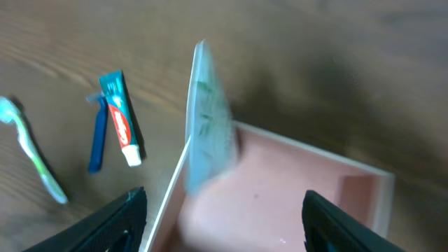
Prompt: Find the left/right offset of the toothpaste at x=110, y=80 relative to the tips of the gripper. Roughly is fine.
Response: left 17 cm

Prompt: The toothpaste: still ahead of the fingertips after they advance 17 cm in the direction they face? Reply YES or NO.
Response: YES

